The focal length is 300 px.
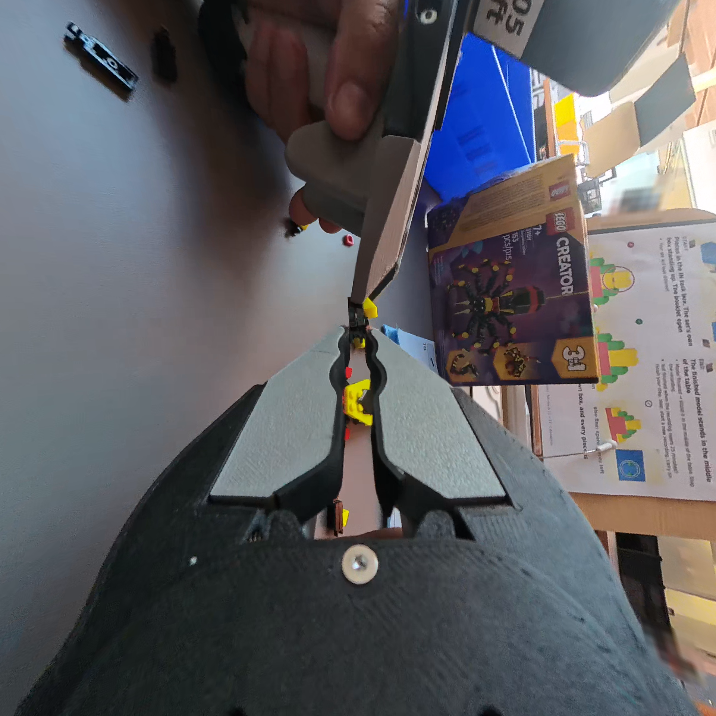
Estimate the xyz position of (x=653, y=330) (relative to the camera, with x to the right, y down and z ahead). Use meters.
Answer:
(0.313, -0.029, 0.317)

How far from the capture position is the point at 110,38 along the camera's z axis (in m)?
0.13

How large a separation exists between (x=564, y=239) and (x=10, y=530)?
36.5 cm

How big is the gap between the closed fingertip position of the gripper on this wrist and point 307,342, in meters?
0.05

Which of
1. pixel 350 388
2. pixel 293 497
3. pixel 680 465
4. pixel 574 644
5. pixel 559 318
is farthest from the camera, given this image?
pixel 680 465

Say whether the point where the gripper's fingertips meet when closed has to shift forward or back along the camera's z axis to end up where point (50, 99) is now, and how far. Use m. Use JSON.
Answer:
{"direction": "back", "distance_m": 0.042}

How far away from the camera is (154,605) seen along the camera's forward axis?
0.04 m

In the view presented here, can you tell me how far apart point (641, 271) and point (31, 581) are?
1.646 feet

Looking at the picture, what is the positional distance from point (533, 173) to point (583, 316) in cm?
14.0

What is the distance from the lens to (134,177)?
12.9 cm

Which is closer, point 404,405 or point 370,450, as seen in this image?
point 404,405

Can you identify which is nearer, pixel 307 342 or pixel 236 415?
pixel 236 415

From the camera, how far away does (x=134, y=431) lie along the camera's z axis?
0.12 metres

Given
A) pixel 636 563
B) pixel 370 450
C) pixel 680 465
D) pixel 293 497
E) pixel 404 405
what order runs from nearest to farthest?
pixel 293 497 < pixel 404 405 < pixel 370 450 < pixel 680 465 < pixel 636 563

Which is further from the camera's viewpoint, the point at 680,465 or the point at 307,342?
the point at 680,465

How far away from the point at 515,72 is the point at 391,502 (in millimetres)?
526

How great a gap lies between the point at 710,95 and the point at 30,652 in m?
7.49

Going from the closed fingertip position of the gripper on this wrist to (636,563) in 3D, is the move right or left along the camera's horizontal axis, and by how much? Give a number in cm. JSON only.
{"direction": "right", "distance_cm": 180.7}

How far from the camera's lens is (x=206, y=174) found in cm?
15.3

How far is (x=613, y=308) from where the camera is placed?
329mm

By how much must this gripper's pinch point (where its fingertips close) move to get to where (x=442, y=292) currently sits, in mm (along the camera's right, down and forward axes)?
(93, -58, 176)

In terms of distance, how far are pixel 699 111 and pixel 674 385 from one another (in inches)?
279.35

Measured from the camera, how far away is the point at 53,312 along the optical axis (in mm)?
106

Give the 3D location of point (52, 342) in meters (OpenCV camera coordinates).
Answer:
(-0.108, -0.006, 0.106)

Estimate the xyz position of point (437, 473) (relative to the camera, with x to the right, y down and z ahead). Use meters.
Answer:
(0.018, 0.027, 0.069)

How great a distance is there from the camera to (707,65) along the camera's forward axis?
4130 mm

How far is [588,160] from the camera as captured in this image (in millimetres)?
1706
